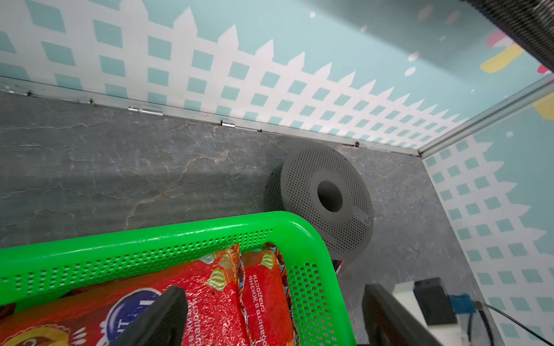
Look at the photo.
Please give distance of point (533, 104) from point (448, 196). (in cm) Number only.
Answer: 29.4
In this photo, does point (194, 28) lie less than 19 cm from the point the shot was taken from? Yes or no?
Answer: no
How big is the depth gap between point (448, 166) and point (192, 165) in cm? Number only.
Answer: 36.6
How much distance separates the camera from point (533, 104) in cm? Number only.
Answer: 58.7
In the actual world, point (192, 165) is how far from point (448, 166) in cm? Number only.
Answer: 78.2
